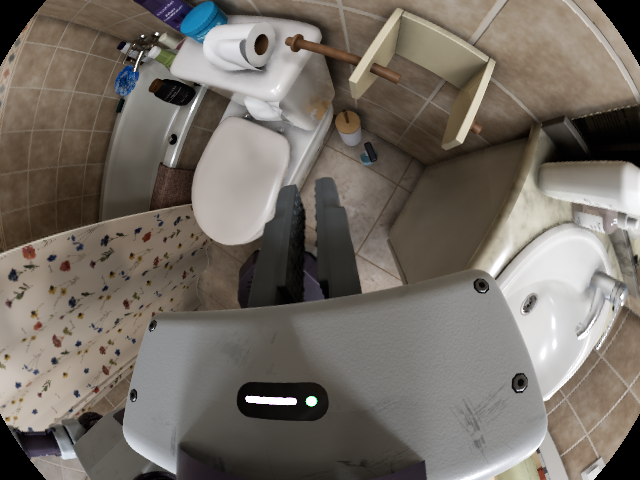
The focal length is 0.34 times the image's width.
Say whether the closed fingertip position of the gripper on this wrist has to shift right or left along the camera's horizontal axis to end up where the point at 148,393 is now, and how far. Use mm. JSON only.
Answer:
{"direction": "left", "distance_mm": 40}

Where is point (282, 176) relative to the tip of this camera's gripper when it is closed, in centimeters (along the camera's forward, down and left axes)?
(51.4, -16.0, 11.0)

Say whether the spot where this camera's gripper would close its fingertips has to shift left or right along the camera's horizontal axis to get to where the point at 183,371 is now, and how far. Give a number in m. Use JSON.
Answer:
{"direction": "left", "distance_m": 0.028}

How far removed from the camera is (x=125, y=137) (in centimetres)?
82.2

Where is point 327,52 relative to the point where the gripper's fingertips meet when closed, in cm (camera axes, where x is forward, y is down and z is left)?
(7.3, -20.9, -1.6)

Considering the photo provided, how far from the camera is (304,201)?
109.8 cm

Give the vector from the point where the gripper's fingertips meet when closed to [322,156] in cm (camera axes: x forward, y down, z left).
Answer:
(88.5, -37.3, -1.9)

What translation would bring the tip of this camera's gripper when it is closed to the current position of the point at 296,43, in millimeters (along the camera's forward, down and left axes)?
(75, -234, 26)

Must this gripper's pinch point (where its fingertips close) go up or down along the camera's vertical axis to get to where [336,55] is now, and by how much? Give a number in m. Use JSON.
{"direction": "up", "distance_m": 0.202}

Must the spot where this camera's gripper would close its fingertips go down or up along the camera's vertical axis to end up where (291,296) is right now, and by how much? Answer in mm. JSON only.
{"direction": "down", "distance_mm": 57}

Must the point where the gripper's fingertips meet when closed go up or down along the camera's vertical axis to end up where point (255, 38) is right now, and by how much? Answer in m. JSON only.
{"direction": "up", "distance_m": 0.281}

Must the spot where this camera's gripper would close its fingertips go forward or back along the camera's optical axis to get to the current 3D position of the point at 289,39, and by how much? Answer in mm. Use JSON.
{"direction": "forward", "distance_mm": 73}

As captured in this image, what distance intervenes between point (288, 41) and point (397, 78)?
161 mm

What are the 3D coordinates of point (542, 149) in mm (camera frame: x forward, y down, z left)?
(186, -136, -334)

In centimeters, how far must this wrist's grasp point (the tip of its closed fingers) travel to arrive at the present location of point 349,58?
21.1

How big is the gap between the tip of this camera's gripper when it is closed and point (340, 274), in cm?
8.8

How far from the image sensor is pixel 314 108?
1.652 feet

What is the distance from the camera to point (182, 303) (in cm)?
121.2
